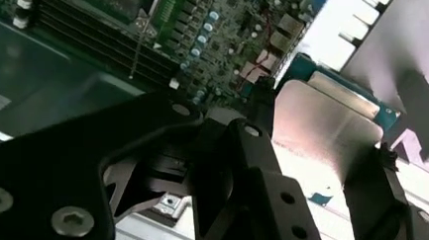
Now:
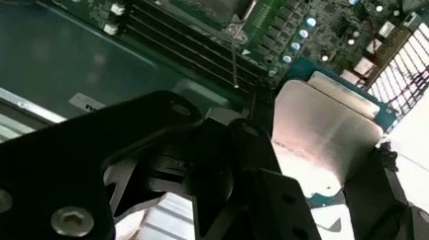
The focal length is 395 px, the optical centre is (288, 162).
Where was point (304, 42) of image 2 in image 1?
[212, 36]
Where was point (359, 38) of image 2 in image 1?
[263, 30]
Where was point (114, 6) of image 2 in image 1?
[20, 0]
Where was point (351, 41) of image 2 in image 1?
[254, 34]
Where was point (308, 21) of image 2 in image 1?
[211, 14]
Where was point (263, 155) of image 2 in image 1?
on the gripper
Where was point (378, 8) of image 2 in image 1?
[276, 1]
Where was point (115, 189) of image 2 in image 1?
on the gripper
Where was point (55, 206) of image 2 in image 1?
on the gripper
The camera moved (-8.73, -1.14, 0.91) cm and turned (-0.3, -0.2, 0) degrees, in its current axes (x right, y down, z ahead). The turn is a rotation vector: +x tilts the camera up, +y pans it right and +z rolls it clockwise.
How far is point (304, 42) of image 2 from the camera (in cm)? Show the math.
In image 1: (212, 36)
Lens distortion: small
Corrected for the turn = (212, 36) rotated by (0.3, 0.2, 0) degrees = (213, 34)
Disparity in x = 213 - 304 = -91 px
Pixels from centre = 213 - 288 = -75 px
Depth = (focal length × move right - pixels from centre × move ahead) / disparity = (395 × (-8.73) - (-75) × 0.91) / (-91) = (-3448.35 - (-68.25)) / (-91) = -3380.1 / (-91) = 37.1 cm
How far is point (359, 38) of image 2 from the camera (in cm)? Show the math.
In image 1: (263, 30)
Lens distortion: small
Corrected for the turn = (263, 30) rotated by (0.3, 0.2, 0) degrees = (264, 28)
Disparity in x = 264 - 359 = -95 px
Pixels from centre = 264 - 288 = -24 px
Depth = (focal length × move right - pixels from centre × move ahead) / disparity = (395 × (-8.73) - (-24) × 0.91) / (-95) = (-3448.35 - (-21.84)) / (-95) = -3426.51 / (-95) = 36.1 cm
